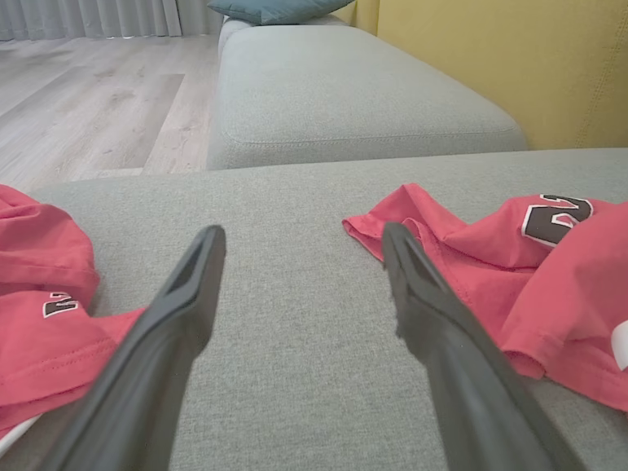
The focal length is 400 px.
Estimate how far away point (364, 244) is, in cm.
32.2
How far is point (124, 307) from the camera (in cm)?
27.4
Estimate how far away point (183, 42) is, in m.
3.21
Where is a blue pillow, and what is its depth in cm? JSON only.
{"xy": [277, 1], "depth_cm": 161.4}
